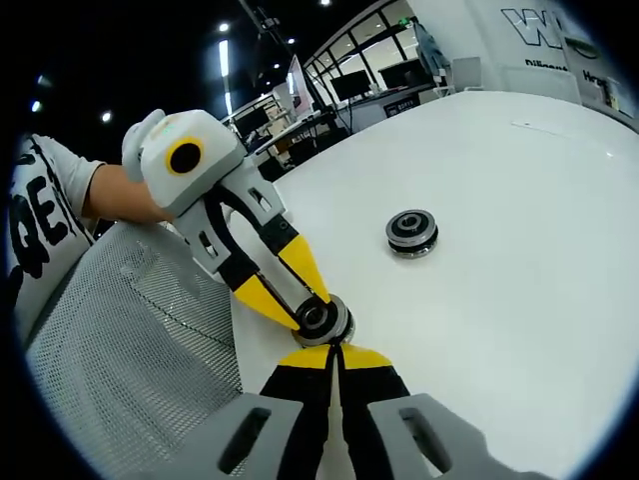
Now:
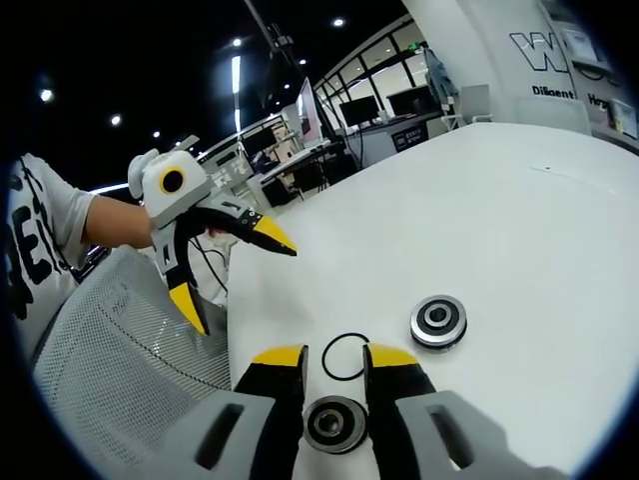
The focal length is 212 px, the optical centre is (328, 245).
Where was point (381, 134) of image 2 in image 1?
[373, 106]
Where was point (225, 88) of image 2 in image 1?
[214, 72]
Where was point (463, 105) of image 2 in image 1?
[455, 77]
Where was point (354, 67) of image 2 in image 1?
[344, 43]
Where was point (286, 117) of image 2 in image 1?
[277, 96]
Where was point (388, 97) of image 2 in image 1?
[380, 71]
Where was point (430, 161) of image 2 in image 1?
[415, 123]
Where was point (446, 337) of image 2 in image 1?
[417, 238]
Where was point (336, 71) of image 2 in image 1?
[326, 48]
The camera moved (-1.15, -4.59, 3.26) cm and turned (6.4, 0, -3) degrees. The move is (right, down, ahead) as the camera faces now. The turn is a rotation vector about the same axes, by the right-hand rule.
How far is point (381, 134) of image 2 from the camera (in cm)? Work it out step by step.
Match in image 1: (373, 106)
Lens distortion: too large to triangulate
Depth ≈ 184.7 cm
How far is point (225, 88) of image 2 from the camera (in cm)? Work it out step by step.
Match in image 1: (214, 72)
Lens distortion: too large to triangulate
Depth ≈ 259.0 cm
